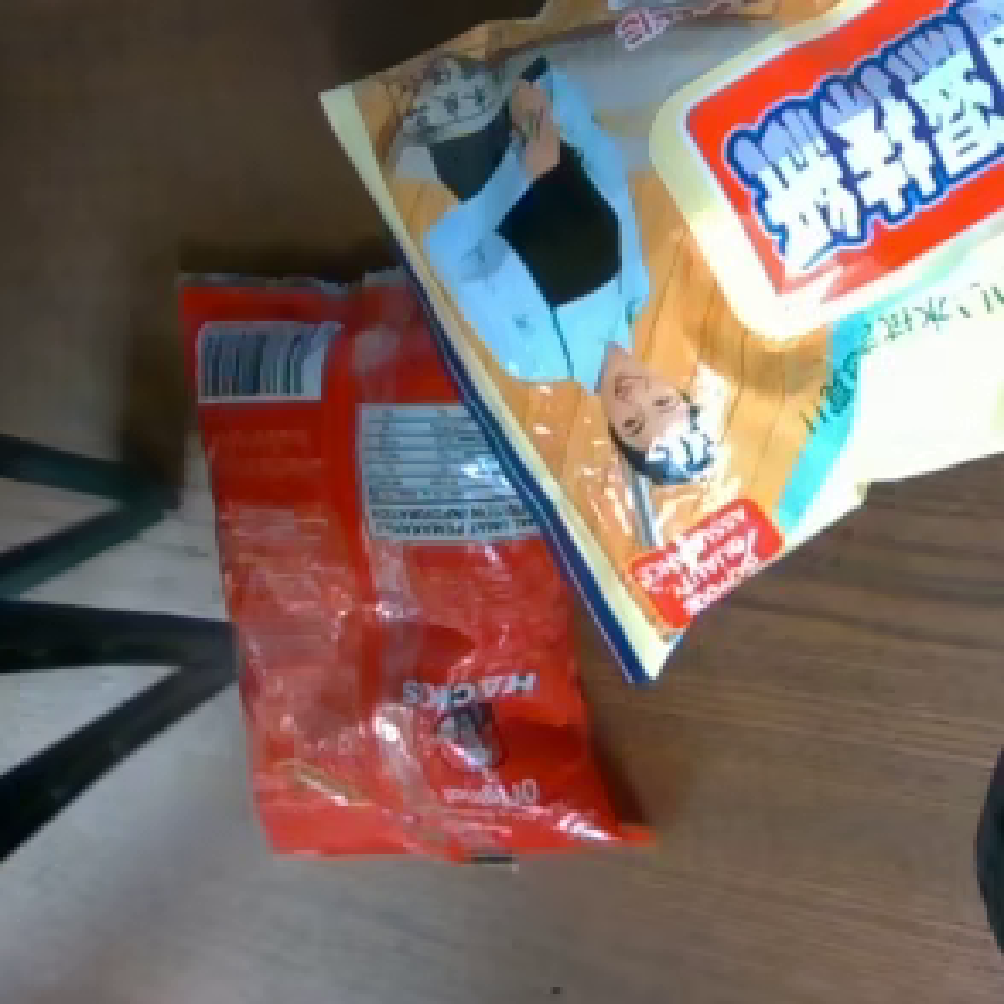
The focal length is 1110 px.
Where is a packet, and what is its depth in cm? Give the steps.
Position in the image: (394, 589)
Edge pixels: (366, 286), (452, 857)
Span in the image = √((452 − 366)² + (857 − 286)²) = 577 px
Real span ≈ 14.3 cm
Distance from the camera = focal length × real span ÷ span in the image = 1110 × 14.3 ÷ 577 = 27.5 cm
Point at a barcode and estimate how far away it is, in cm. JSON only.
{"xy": [264, 356], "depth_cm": 26.7}
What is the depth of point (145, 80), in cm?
30.9
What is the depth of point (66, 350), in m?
0.345
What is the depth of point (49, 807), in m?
0.242
